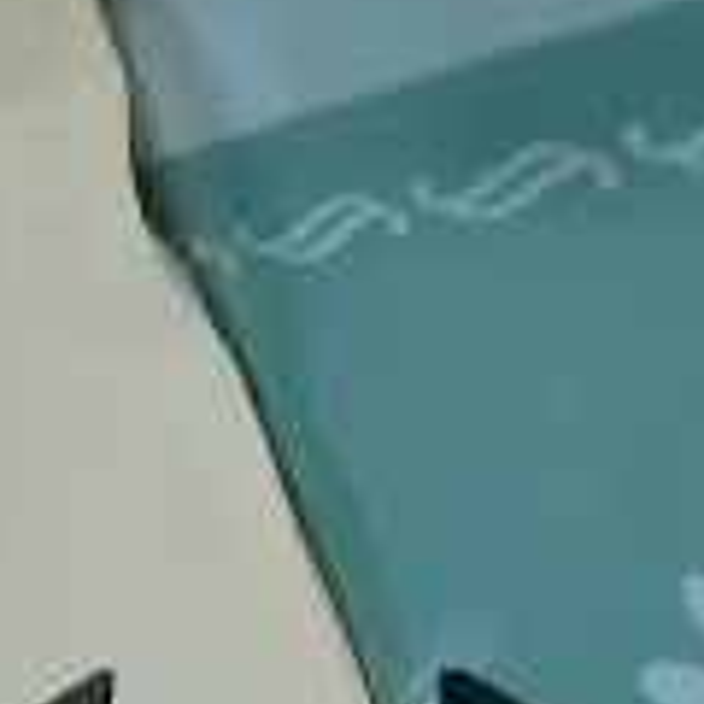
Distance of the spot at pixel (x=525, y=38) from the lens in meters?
Approximately 0.203 meters
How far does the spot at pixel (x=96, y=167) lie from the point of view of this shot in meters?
Approximately 0.249 meters
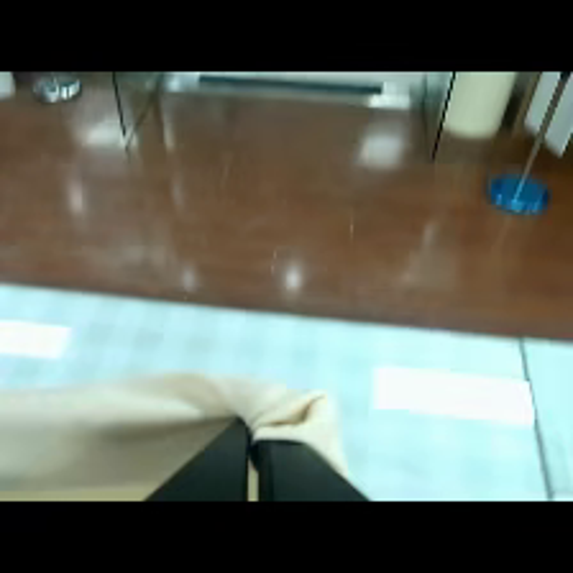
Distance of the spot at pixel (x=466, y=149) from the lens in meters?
Approximately 1.178 meters
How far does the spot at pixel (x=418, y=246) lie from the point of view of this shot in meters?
Approximately 0.993 meters
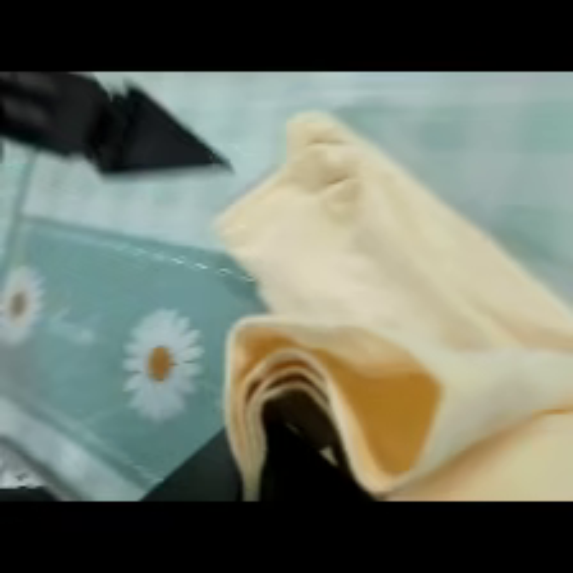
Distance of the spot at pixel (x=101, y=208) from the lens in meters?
Approximately 0.732 meters
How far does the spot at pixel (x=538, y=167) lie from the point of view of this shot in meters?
Approximately 0.413 meters
